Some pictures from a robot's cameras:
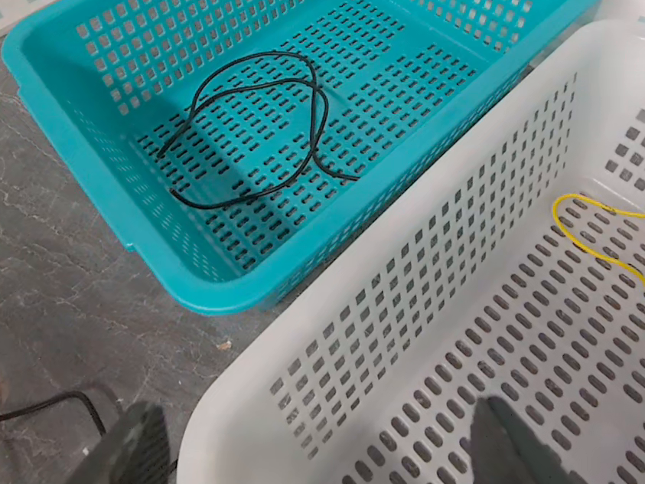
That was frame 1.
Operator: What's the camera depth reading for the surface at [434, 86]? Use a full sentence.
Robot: The surface at [434, 86] appears at a camera distance of 0.419 m.
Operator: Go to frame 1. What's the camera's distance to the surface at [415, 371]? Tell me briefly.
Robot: The depth of the surface at [415, 371] is 0.314 m.
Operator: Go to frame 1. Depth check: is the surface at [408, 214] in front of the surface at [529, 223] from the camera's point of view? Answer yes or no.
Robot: Yes.
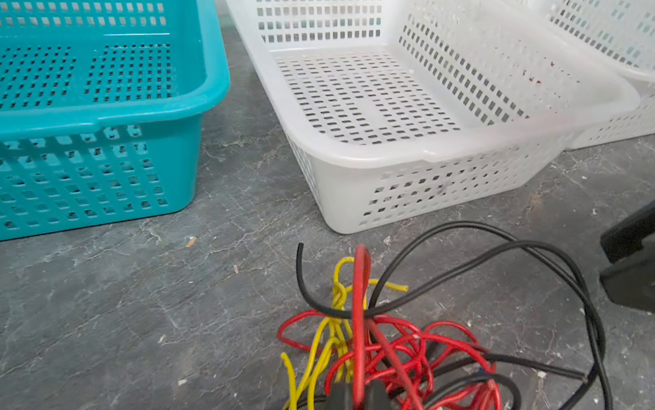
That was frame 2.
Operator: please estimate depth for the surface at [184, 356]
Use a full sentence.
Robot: Seen from the camera, the surface at [184, 356] lies at a depth of 0.215 m.
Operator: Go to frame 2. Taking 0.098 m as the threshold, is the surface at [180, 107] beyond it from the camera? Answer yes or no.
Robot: Yes.
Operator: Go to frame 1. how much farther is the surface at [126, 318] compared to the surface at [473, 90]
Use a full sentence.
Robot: The difference in camera distance, the surface at [126, 318] minus the surface at [473, 90], is 0.064 m.
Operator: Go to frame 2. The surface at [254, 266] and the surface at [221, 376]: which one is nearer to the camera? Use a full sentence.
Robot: The nearer to the camera, of the surface at [254, 266] and the surface at [221, 376], is the surface at [221, 376].
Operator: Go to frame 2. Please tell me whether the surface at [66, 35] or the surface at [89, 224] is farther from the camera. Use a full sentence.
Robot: Of the two, the surface at [66, 35] and the surface at [89, 224], the farther is the surface at [66, 35].
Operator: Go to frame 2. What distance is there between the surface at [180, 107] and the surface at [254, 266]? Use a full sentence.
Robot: Measured point to point, the surface at [180, 107] and the surface at [254, 266] are 0.112 m apart.
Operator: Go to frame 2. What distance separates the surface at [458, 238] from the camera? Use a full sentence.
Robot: In camera coordinates, the surface at [458, 238] has a depth of 0.290 m.
